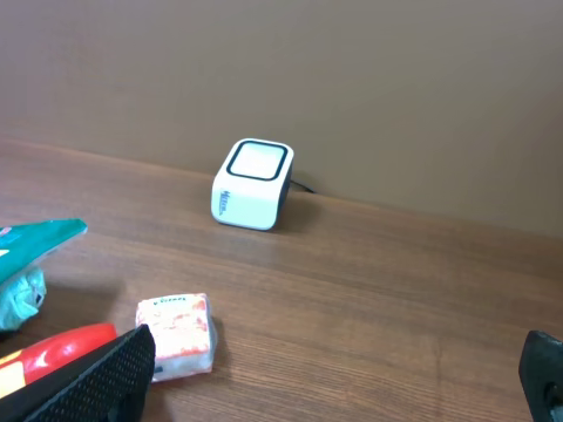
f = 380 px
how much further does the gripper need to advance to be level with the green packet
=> Approximately 0.174 m
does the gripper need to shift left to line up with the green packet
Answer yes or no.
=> Yes
